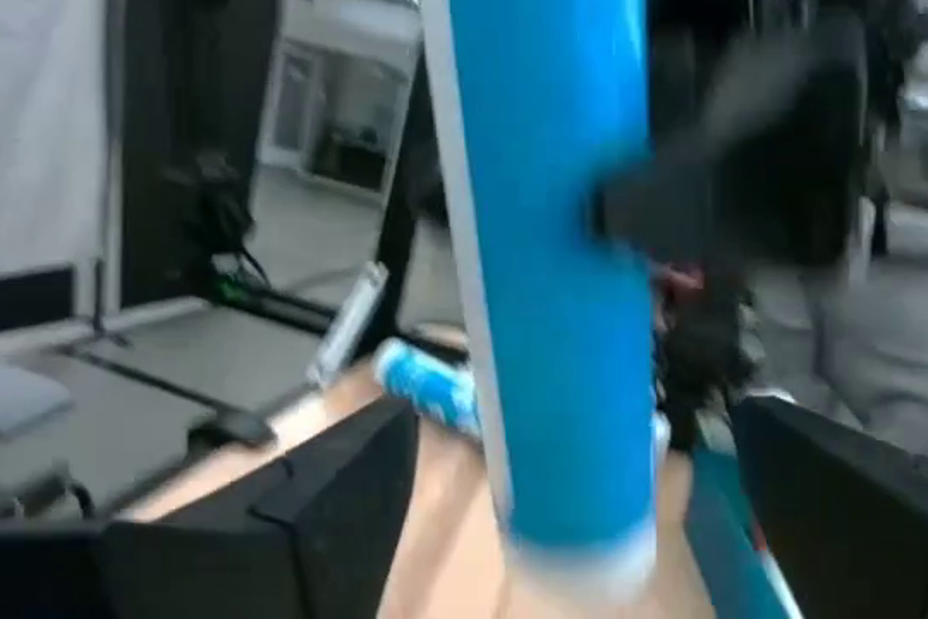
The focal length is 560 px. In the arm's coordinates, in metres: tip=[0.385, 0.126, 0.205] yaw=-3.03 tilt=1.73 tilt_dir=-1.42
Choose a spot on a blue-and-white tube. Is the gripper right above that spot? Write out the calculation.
Blue-and-white tube: pixel (537, 61)
Where the gripper would land: (574, 405)
Gap right in the image ≈ -0.022 m
Gap up in the image ≈ 0.008 m
Image right, in the arm's axes = (cos(yaw), sin(yaw)) = (cos(-3.03), sin(-3.03)) = (-0.994, -0.111)
Image up, in the arm's axes = (-sin(yaw), cos(yaw)) = (0.111, -0.994)
Move = gap right × image right + gap up × image up = -0.022 × (-0.994, -0.111) + 0.008 × (0.111, -0.994) = (0.023, -0.006) m
Goal = tip + move = (0.385, 0.126) + (0.023, -0.006) = (0.408, 0.120) m
Length of the move = √(0.023² + (-0.006)²) = 0.024 m
Lined up (within 0.02 m)? 0.024 ≥ 0.02, so no
